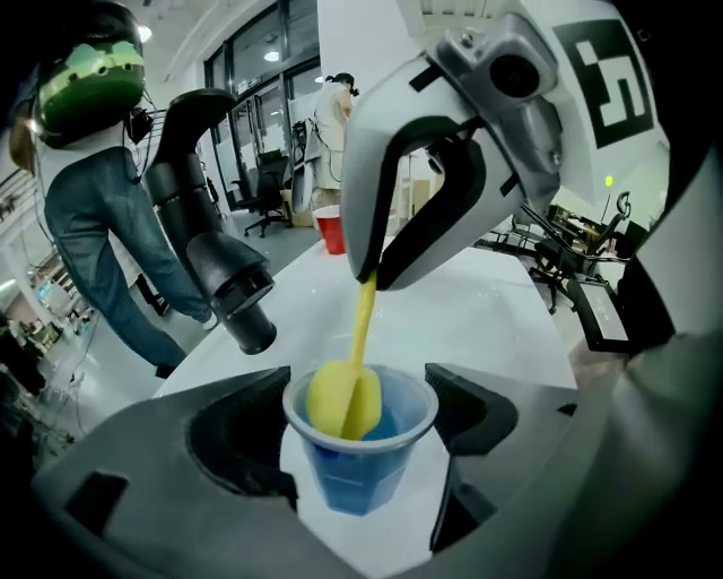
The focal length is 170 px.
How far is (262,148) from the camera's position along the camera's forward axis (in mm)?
2563

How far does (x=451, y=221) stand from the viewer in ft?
0.262

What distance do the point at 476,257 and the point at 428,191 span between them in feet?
6.959

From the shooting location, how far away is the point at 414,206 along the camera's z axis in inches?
83.24

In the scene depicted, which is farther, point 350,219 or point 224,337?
point 224,337

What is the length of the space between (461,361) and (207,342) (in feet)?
0.923

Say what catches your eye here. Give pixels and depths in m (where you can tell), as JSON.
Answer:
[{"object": "yellow brush", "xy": [346, 389]}, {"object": "pink cup", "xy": [331, 230], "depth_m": 0.280}, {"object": "blue translucent cup", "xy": [359, 449]}, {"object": "black cylindrical handle", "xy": [208, 244]}]

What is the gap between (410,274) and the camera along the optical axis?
9.5 cm

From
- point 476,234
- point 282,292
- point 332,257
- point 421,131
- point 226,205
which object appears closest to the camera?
point 421,131

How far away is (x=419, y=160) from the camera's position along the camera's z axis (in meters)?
1.759

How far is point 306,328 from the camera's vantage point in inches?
7.41

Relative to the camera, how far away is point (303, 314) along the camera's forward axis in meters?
0.202

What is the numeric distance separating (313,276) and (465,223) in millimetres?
222

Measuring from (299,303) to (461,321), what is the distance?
0.206 metres

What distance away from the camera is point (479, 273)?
25.9 centimetres

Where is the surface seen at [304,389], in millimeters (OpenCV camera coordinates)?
(-30, 59, 85)

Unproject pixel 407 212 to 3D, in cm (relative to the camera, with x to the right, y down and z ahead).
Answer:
(63.5, -95.0, 206.3)

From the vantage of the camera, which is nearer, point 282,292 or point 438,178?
point 282,292
